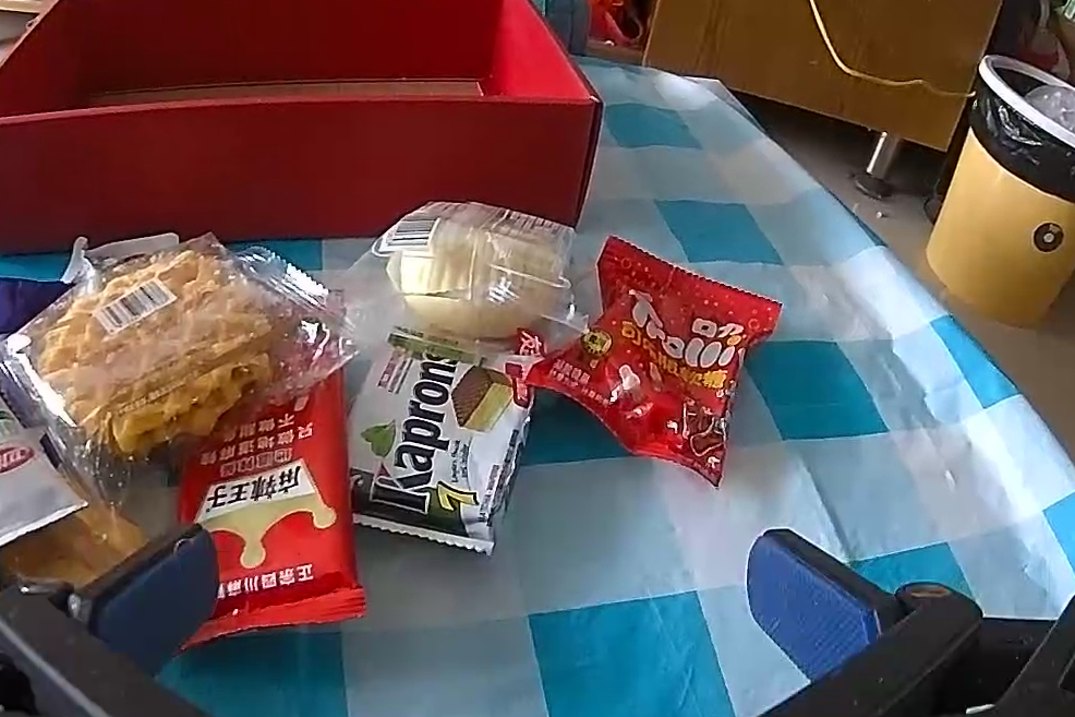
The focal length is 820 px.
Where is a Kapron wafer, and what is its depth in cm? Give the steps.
Pixel: (444, 450)
Edge pixels: (348, 418), (516, 467)
Size in pixels = sqrt((516 - 348)^2 + (467 - 418)^2) = 175 px
Physical size ≈ 5.7 cm
Distance = focal length * physical size / size in pixels = 820 * 5.7 / 175 = 26.7 cm
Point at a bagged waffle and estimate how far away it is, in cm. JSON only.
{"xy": [160, 341], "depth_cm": 25.2}
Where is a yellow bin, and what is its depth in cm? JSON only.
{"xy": [1033, 199], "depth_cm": 79.0}
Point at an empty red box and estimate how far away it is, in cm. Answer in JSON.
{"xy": [280, 155], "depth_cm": 32.9}
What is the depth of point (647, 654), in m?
0.23
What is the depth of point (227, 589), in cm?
21.4
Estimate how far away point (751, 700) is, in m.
0.22
